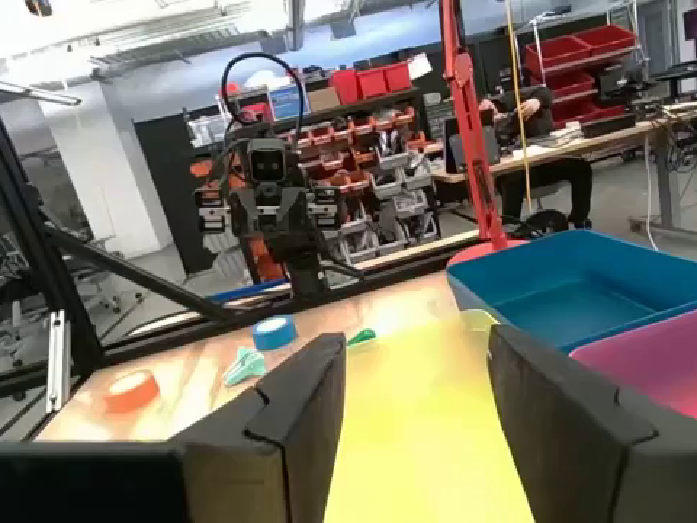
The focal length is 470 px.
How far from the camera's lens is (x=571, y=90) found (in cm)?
344.8

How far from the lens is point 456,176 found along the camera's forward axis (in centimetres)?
232.9

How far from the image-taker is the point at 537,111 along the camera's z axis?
2655 mm

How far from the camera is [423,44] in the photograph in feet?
14.997

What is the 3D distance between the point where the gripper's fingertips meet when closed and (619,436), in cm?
5.4

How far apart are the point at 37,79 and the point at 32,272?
4.799 meters

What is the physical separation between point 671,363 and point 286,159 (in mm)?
461

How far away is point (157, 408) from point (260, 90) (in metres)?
3.186

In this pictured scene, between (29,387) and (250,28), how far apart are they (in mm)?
4492

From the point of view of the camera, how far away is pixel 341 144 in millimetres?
2368

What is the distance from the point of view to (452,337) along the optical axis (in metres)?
0.430

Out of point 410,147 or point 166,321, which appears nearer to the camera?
point 166,321

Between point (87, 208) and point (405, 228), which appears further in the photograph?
point (87, 208)

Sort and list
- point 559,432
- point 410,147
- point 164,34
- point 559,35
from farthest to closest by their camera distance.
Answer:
point 164,34 > point 559,35 > point 410,147 > point 559,432

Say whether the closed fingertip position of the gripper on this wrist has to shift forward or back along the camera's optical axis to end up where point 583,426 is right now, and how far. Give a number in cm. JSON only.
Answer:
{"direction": "back", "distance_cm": 4.3}

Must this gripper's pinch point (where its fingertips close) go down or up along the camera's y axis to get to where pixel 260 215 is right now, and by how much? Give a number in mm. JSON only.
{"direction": "up", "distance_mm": 75}

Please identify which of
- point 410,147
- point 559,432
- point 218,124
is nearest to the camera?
point 559,432

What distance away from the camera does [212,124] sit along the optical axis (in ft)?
9.984

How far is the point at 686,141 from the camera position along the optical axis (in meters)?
3.069

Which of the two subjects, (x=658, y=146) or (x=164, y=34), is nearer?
(x=658, y=146)

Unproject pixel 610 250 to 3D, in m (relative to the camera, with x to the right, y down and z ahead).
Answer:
(0.303, -0.013, 0.528)

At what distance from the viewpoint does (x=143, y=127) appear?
4183 millimetres

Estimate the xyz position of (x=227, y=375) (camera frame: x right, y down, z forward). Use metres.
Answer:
(-0.147, 0.139, 0.581)

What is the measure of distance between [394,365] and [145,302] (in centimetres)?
401.9

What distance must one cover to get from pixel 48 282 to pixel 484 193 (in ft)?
2.118

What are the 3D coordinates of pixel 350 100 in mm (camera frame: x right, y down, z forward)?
(13, -796, 2343)

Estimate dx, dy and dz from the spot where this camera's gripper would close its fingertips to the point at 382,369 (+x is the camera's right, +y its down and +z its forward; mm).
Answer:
(16, 80, 322)
